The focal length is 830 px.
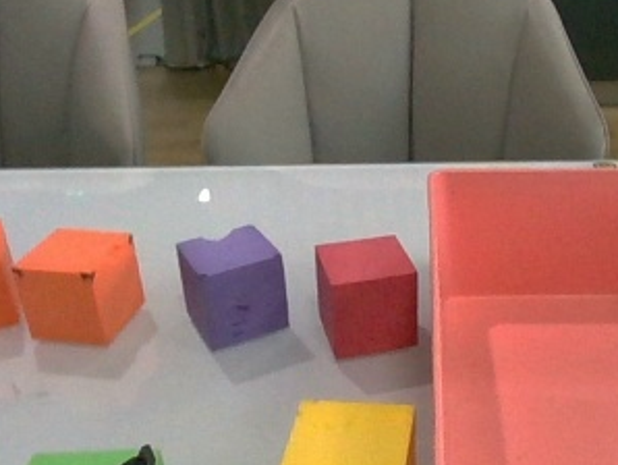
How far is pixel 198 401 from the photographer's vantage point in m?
0.542

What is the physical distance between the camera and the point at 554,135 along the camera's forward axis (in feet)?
3.204

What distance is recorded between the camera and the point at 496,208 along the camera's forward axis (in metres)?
0.595

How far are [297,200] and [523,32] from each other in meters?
0.396

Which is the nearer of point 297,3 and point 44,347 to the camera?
point 44,347

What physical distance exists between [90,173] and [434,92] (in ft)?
1.406

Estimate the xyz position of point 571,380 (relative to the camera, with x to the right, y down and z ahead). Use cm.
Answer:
(17.2, 9.7, 52.3)

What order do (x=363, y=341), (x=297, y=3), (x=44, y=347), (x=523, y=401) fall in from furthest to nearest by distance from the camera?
(x=297, y=3) > (x=44, y=347) > (x=363, y=341) > (x=523, y=401)

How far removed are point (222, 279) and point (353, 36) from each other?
56.8 centimetres

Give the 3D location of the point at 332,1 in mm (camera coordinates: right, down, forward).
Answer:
(32, -289, 1057)

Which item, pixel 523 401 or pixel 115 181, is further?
pixel 115 181

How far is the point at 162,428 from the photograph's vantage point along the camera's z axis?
519 mm

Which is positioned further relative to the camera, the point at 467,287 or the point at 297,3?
the point at 297,3

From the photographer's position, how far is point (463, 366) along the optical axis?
0.547m

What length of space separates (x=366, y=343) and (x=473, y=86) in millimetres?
559

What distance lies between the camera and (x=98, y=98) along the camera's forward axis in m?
1.068

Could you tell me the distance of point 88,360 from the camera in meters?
0.592

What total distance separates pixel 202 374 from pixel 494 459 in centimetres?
20.9

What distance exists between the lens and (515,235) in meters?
0.601

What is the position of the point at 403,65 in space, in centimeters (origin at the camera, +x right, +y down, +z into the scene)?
(12.1, -21.0, 105.2)

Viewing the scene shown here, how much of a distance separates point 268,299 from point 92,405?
13.6 centimetres

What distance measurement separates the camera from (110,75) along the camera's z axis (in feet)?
3.511

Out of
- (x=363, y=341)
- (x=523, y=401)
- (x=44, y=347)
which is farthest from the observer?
(x=44, y=347)
